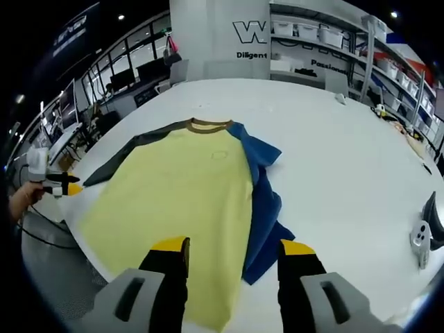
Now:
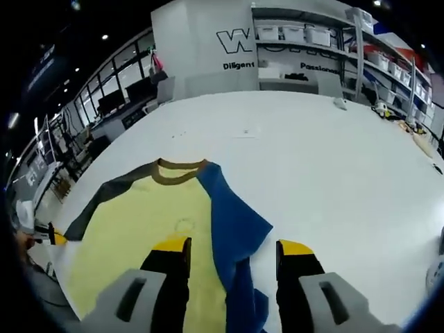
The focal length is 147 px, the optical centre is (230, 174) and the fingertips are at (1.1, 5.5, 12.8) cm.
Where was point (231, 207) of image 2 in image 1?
[258, 146]
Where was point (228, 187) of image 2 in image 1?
[252, 136]
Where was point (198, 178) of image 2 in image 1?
[227, 130]
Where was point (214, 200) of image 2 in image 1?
[243, 142]
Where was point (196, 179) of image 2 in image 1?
[226, 130]
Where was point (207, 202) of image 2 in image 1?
[237, 144]
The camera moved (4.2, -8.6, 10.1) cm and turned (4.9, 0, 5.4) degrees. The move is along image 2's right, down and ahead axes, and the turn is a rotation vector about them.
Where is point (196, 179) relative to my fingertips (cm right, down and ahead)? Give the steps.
In image 1: (226, 130)
Lens distortion: small
With the camera's turn undone = (226, 130) rotated by (-4.9, 0, -5.4) degrees = (223, 144)
Shift in y = 144 - 179 = -35 px
Pixels from centre = 144 - 174 = -30 px
Depth = (focal length * move down - pixels from centre * move ahead) / shift = (147 * (-8.6) - (-30) * 10.1) / (-35) = (-1264.2 - (-303)) / (-35) = -961.2 / (-35) = 27.5 cm
Right of the camera = (x - centre x) * depth / focal length = (196 - 230) * 27.5 / 147 = -6.4 cm
Down from the camera = (y - centre y) * depth / focal length = (179 - 174) * 27.5 / 147 = 0.9 cm
From the fingertips = (right, down, depth) - fingertips = (-6.4, 0.9, 27.5) - (1.1, 5.5, 12.8) = (-7.5, -4.6, 14.7) cm
Between the fingers? no
